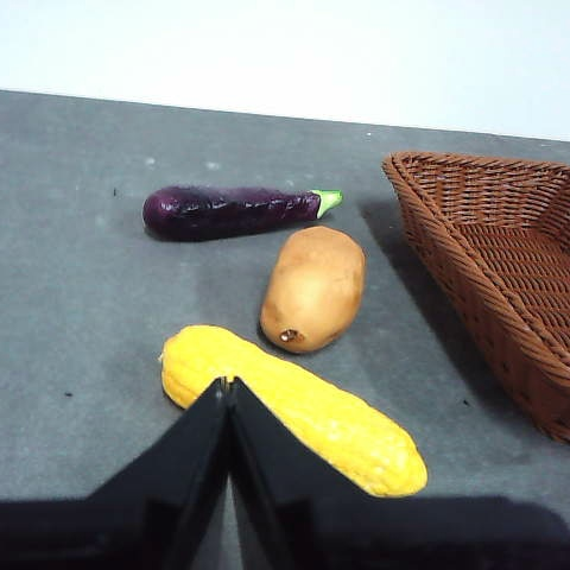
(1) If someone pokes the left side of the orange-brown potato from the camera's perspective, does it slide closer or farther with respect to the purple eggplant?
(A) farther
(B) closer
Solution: (A)
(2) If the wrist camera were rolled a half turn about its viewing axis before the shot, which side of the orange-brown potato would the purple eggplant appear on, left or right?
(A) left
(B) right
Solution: (B)
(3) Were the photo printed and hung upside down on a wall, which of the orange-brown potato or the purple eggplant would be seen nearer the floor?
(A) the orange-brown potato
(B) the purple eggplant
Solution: (B)
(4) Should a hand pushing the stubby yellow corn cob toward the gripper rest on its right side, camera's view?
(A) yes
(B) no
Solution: (A)
